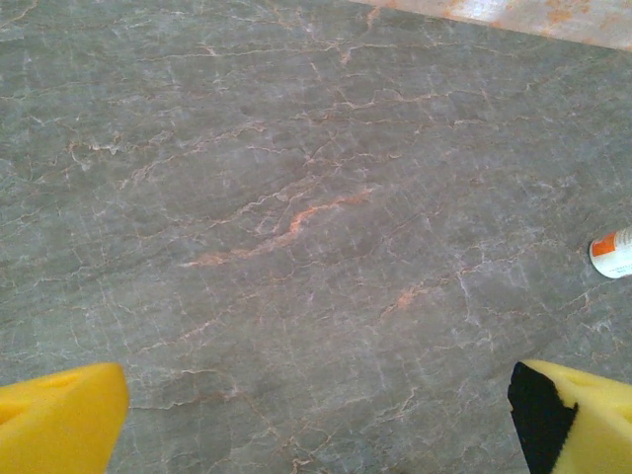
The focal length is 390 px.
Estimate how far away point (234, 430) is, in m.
0.27
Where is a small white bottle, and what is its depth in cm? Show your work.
Position in the image: (610, 251)
Edge pixels: (610, 233), (610, 277)
Span in the image = 277 − 233 = 44 px
True span ≈ 4.5 cm
Distance from the camera = focal length × true span ÷ span in the image = 390 × 4.5 ÷ 44 = 39.9 cm
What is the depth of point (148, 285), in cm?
29.1
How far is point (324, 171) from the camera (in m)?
0.36
